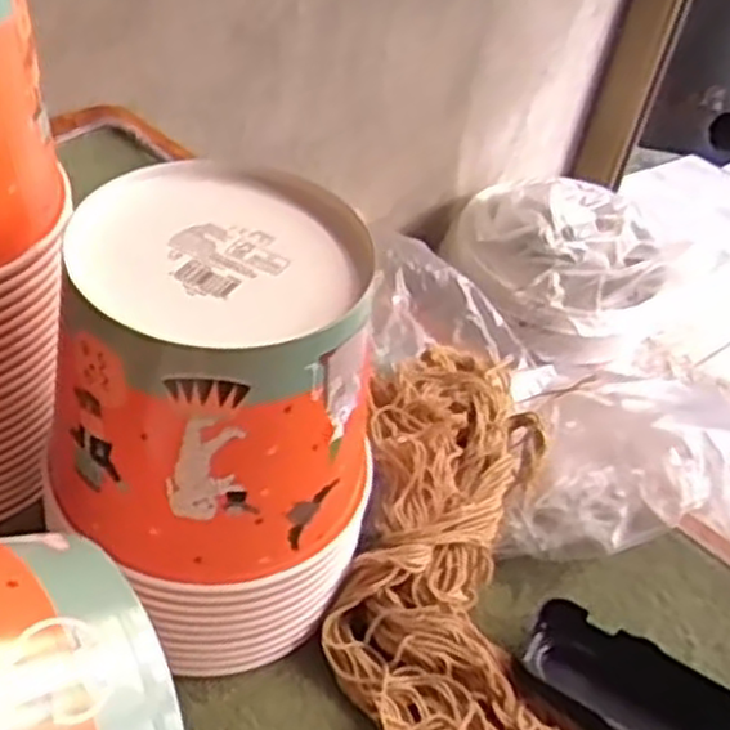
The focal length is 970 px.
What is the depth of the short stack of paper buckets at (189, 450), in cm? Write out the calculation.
Endpoints: (212, 162), (206, 675)
Physical size ≈ 24.6 cm
Size in pixels = √((212 − 206)² + (675 − 162)²) = 513 px
Distance from the camera = focal length × physical size ÷ size in pixels = 970 × 24.6 ÷ 513 = 46.5 cm
